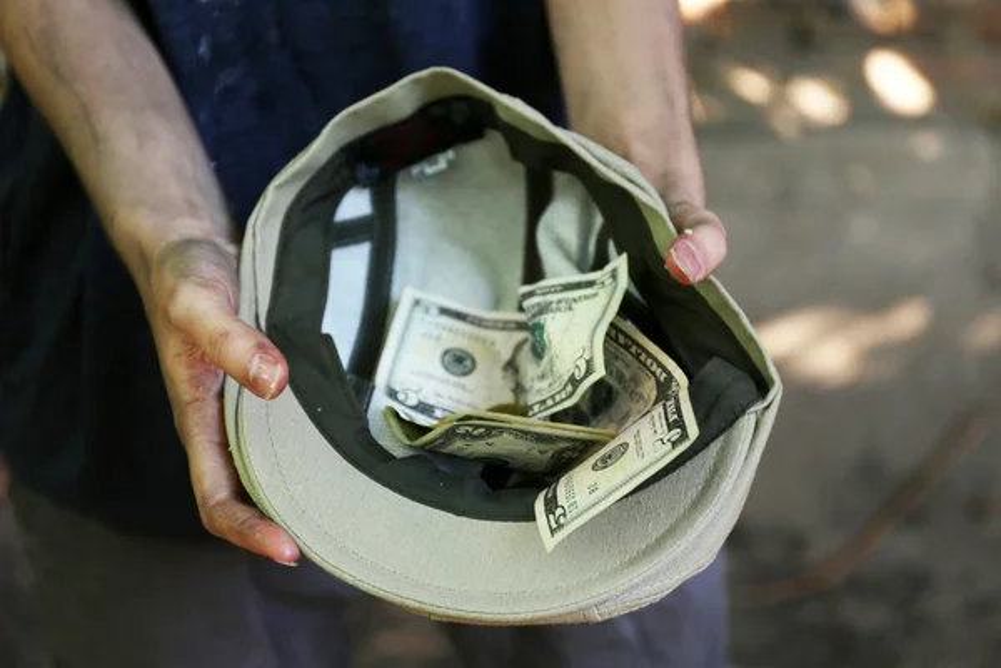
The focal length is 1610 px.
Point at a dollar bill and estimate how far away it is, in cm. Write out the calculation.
Pixel: (503, 440)
Endpoints: (391, 428), (614, 436)
Apparent span = sqrt((614 - 391)^2 + (436 - 428)^2) = 223 px
Physical span: about 10.9 cm
Distance = focal length * physical span / apparent span = 1610 * 10.9 / 223 = 78.7 cm
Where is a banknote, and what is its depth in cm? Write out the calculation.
Pixel: (499, 349)
Endpoints: (376, 383), (613, 316)
Apparent span = sqrt((613 - 376)^2 + (383 - 316)^2) = 246 px
Physical span: about 13.1 cm
Distance = focal length * physical span / apparent span = 1610 * 13.1 / 246 = 85.7 cm
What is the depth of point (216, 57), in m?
0.865
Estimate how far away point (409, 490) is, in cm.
77.0
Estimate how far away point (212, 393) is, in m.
0.819
